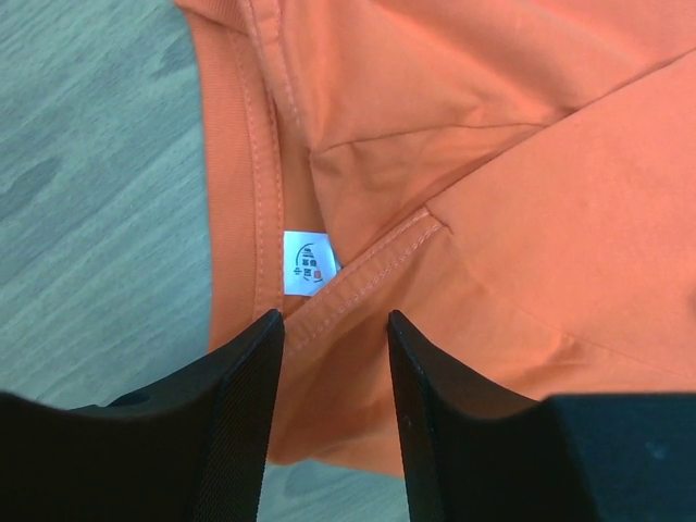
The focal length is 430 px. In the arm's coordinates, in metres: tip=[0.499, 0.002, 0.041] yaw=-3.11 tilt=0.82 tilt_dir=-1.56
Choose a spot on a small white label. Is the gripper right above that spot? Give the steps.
Small white label: pixel (310, 265)
Spot straight below the gripper: (334, 310)
Error right in the image ≈ -0.010 m
Error up in the image ≈ 0.015 m
Image right, in the arm's axes = (cos(yaw), sin(yaw)) = (cos(-3.11), sin(-3.11)) = (-1.000, -0.032)
Image up, in the arm's axes = (-sin(yaw), cos(yaw)) = (0.032, -1.000)
Move = error right * image right + error up * image up = -0.010 * (-1.000, -0.032) + 0.015 * (0.032, -1.000) = (0.010, -0.015) m
New position = tip + move = (0.499, 0.002) + (0.010, -0.015) = (0.509, -0.013) m
Length of the move = sqrt(0.010^2 + (-0.015)^2) = 0.018 m
Lined up (within 0.02 m)? 0.018 < 0.02, so yes
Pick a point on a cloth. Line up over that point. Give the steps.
Cloth: pixel (489, 157)
Spot straight below the gripper: (334, 310)
Error right in the image ≈ 0.058 m
Error up in the image ≈ 0.055 m
Image right, in the arm's axes = (cos(yaw), sin(yaw)) = (cos(-3.11), sin(-3.11)) = (-1.000, -0.032)
Image up, in the arm's axes = (-sin(yaw), cos(yaw)) = (0.032, -1.000)
Move = error right * image right + error up * image up = 0.058 * (-1.000, -0.032) + 0.055 * (0.032, -1.000) = (-0.056, -0.057) m
New position = tip + move = (0.499, 0.002) + (-0.056, -0.057) = (0.443, -0.055) m
Length of the move = sqrt((-0.056)^2 + (-0.057)^2) = 0.080 m
Already lined up (within 0.02 m)? 0.080 >= 0.02, so no
